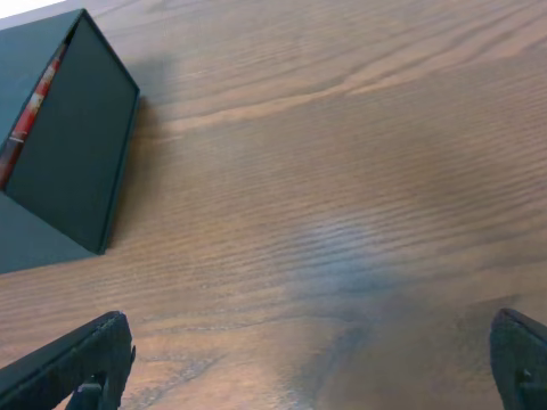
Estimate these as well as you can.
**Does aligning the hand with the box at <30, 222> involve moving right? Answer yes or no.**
no

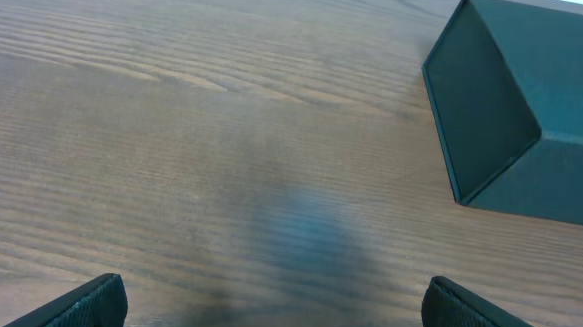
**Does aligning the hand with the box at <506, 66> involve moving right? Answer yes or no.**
yes

